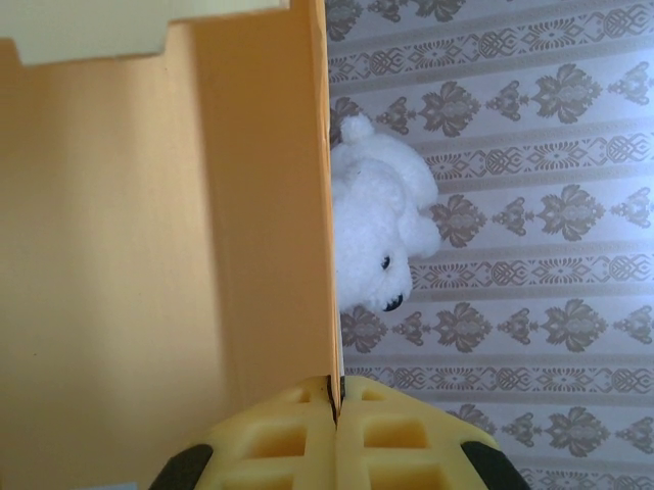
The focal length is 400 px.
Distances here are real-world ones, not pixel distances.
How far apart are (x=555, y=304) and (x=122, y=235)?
1.718 ft

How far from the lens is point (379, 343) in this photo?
21.87 inches

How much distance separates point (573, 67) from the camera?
46.5 cm

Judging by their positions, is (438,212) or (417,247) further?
(438,212)

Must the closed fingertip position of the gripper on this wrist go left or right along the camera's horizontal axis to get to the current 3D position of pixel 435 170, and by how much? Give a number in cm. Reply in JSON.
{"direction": "right", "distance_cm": 13.5}

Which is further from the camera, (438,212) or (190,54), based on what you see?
(438,212)

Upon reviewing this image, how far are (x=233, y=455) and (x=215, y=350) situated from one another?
0.061 meters

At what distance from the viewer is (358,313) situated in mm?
558

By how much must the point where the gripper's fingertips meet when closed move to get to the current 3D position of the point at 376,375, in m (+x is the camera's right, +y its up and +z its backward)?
(0.064, -0.148, -0.469)

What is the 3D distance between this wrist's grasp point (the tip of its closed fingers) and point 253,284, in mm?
39

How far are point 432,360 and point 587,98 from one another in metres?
0.376

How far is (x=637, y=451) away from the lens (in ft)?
1.625

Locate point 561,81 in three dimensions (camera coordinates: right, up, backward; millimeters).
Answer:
(275, 195, -469)

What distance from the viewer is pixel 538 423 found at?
51.9 centimetres

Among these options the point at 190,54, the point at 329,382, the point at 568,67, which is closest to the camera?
the point at 329,382

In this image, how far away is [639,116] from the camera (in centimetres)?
45.5

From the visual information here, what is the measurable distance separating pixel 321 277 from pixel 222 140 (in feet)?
0.154

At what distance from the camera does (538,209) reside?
1.610ft

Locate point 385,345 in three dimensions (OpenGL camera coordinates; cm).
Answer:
(7.7, -14.0, -55.4)

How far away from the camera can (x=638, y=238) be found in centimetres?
46.9

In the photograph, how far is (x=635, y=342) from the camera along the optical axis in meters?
0.482

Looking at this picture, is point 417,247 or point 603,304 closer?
point 417,247

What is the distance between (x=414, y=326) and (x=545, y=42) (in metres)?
0.385

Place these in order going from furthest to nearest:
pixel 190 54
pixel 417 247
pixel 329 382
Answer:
pixel 417 247 > pixel 190 54 > pixel 329 382

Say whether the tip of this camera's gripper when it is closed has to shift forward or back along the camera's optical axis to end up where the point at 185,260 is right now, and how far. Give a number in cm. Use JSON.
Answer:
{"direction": "forward", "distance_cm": 2.0}

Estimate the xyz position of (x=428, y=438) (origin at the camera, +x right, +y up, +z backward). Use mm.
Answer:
(16, -32, -65)

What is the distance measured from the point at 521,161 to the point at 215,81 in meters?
0.468
